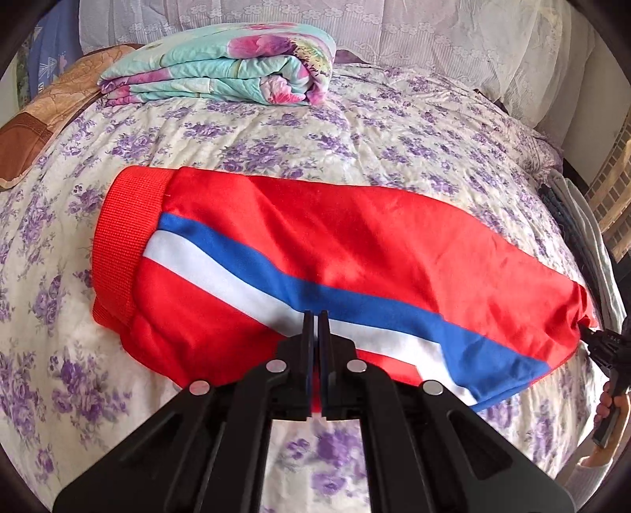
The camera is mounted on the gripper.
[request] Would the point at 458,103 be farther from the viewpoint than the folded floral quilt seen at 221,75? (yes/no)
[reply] yes
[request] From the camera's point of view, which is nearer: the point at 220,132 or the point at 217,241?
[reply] the point at 217,241
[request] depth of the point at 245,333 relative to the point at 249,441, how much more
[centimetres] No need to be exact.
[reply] approximately 6 cm
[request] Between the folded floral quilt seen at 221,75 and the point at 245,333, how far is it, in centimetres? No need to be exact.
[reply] approximately 37 cm
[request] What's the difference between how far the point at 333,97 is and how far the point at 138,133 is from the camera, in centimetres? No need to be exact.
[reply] approximately 18 cm
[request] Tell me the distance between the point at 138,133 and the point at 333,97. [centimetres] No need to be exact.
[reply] approximately 35 cm
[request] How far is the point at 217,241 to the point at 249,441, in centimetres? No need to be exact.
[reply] approximately 9 cm
